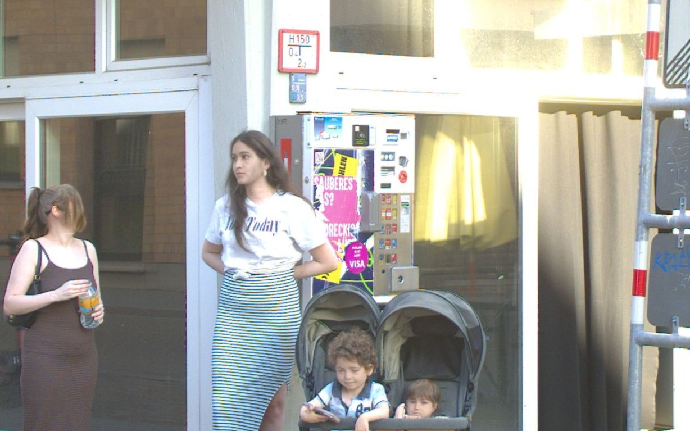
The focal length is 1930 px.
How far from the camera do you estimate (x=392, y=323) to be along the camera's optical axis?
7.86 meters

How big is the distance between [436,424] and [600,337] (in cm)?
343

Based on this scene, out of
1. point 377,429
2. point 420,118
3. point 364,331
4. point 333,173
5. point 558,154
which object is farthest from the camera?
point 558,154

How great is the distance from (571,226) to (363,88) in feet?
6.01

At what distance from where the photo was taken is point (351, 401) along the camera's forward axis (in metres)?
7.54

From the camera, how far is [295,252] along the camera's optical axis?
27.5 feet

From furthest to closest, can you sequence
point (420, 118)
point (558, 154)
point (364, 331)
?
point (558, 154) > point (420, 118) > point (364, 331)

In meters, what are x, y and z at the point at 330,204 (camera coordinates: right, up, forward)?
(-0.07, 0.05, 8.69)

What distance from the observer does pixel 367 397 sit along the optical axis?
7.52m

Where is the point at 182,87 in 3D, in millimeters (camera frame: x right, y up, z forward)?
(-810, 630, 9572)

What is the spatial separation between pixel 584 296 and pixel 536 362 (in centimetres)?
72

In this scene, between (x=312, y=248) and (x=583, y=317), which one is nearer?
(x=312, y=248)

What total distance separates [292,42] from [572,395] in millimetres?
2921

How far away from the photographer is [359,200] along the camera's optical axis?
29.0 feet

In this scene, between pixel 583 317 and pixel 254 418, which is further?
pixel 583 317

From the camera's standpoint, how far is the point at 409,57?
9708mm

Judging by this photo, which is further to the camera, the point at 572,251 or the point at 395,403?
the point at 572,251

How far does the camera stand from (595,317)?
10895mm

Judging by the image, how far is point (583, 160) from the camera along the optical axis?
421 inches

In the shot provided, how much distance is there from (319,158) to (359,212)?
1.03ft

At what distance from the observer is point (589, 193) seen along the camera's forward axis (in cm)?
1082

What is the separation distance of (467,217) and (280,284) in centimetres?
552

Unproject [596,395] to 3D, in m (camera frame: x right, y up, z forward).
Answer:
(1.40, -0.99, 10.72)
